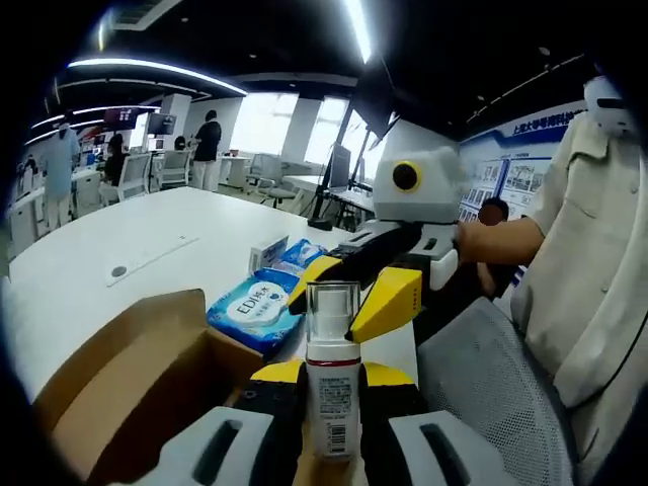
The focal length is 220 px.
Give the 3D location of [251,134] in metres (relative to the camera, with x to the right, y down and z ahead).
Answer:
(-1.888, -2.963, 3.952)

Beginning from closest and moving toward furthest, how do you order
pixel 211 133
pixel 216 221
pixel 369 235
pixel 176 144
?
pixel 369 235 < pixel 216 221 < pixel 176 144 < pixel 211 133

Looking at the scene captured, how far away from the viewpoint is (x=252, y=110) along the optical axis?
3769 millimetres

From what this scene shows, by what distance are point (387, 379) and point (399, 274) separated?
2.11 inches

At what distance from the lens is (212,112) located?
7.288ft

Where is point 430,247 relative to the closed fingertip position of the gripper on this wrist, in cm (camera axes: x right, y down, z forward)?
(7.1, -6.2, 1.6)

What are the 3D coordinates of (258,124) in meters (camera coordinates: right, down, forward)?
(-1.717, -3.177, 3.865)

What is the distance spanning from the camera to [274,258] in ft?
1.462

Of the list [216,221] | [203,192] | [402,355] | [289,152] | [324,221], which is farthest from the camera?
[289,152]

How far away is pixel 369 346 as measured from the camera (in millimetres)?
331

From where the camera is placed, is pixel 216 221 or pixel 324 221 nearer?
pixel 216 221

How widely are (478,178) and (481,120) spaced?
1.023m

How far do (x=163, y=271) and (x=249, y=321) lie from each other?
24.8 cm

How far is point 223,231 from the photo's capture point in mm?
557

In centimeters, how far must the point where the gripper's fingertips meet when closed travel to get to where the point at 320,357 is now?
2.8

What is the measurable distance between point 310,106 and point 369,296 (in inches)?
192.08

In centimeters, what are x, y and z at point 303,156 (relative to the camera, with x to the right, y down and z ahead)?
(-64.9, -224.1, 401.9)

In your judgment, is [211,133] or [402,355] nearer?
[402,355]

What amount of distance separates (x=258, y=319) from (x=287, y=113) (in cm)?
490.7

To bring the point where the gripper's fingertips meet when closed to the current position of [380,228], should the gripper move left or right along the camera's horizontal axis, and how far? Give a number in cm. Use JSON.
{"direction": "right", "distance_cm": 4.3}

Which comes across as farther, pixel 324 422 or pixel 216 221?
pixel 216 221

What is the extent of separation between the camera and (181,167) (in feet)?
7.267

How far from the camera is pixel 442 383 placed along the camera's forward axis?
265 millimetres

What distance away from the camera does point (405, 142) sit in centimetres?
357.4

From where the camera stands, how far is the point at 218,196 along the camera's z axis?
845 millimetres

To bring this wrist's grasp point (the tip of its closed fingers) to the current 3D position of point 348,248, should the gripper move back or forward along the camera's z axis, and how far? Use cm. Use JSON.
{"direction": "forward", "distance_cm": 3.6}
